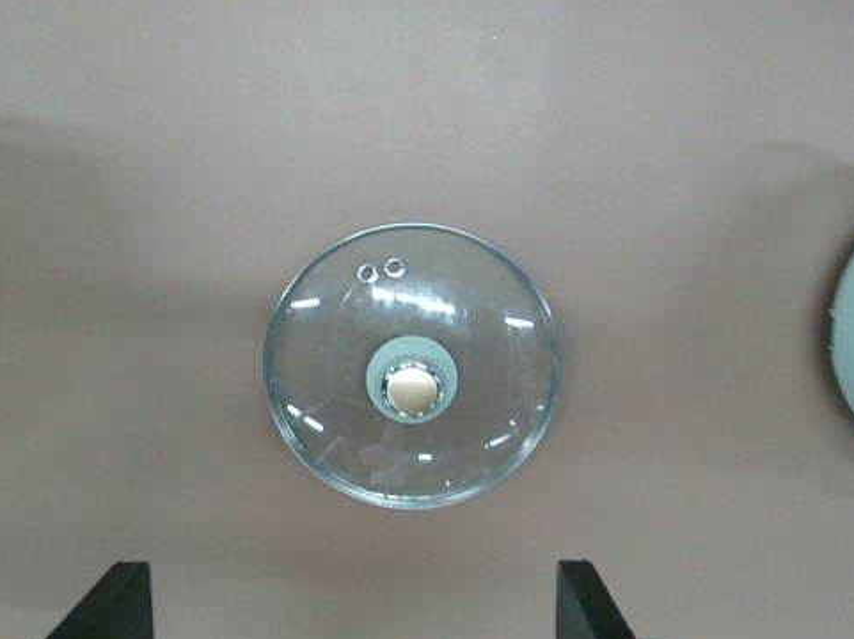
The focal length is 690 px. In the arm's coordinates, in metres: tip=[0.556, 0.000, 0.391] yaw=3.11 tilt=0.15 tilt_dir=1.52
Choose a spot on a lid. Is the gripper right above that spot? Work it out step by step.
Lid: at (412, 352)
Going straight down, the gripper lands at: (387, 279)
Offset right in the image ≈ 0.018 m
Offset up in the image ≈ -0.044 m
Image right, in the arm's axes = (cos(yaw), sin(yaw)) = (cos(3.11), sin(3.11)) = (-1.000, 0.032)
Image up, in the arm's axes = (-sin(yaw), cos(yaw)) = (-0.032, -1.000)
Move = offset right × image right + offset up × image up = 0.018 × (-1.000, 0.032) + (-0.044) × (-0.032, -1.000) = (-0.017, 0.045) m
Target = tip + move = (0.556, 0.000) + (-0.017, 0.045) = (0.539, 0.045) m
Distance to move = √((-0.017)² + 0.045²) = 0.048 m
Lined up (within 0.02 m)? 0.048 ≥ 0.02, so no
